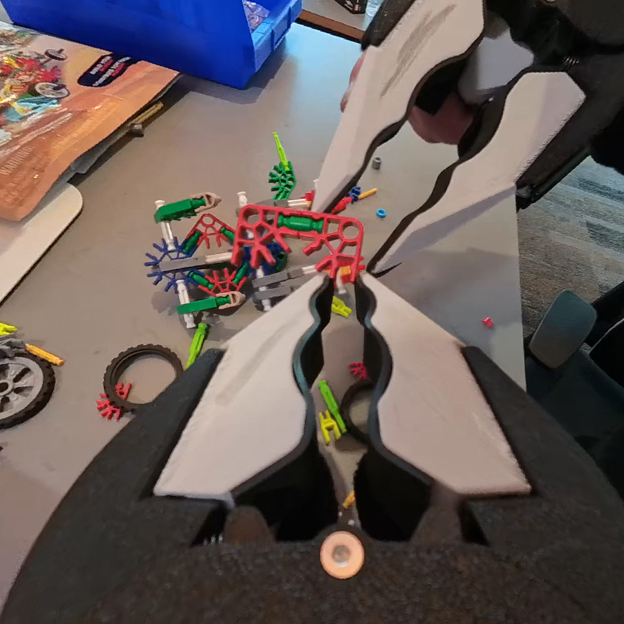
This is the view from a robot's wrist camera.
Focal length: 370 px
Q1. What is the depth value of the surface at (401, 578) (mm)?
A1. 47

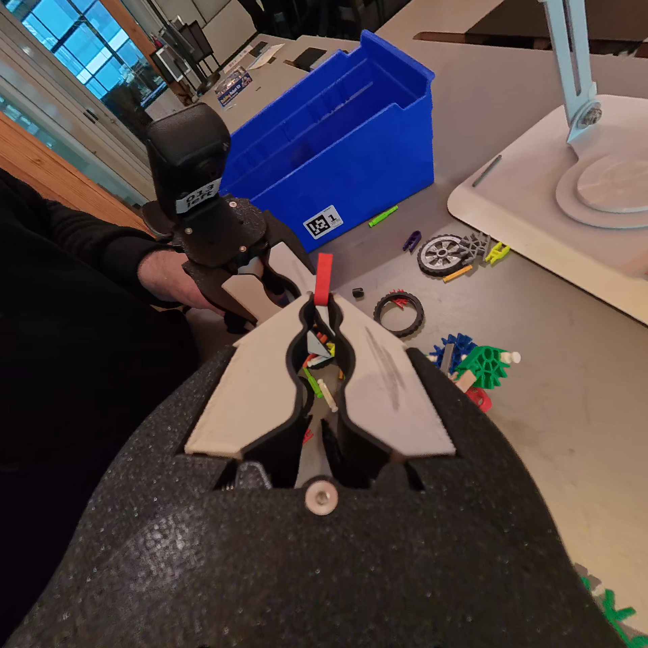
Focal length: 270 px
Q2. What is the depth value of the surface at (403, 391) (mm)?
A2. 79

